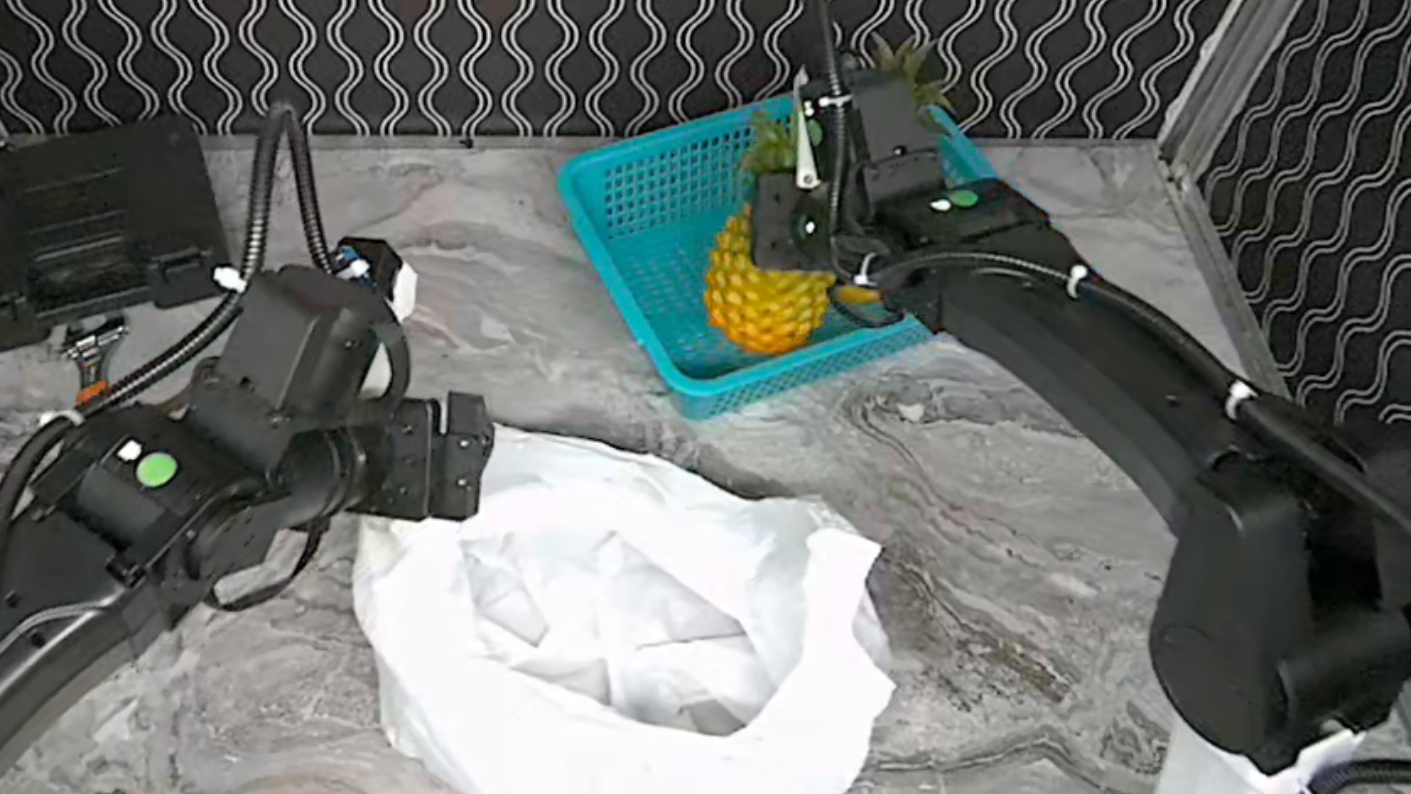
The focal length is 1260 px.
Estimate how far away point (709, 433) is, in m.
1.025
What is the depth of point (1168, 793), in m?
0.606
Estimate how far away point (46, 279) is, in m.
1.070
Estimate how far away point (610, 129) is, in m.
1.272
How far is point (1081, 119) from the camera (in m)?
1.253
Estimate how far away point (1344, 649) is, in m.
0.511
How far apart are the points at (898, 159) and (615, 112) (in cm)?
55.5
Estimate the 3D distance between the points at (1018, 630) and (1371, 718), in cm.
39.6
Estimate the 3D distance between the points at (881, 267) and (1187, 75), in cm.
71.9
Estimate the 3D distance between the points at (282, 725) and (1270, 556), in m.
0.636
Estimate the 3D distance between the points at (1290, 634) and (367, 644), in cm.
52.9
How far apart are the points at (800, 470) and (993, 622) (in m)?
0.179
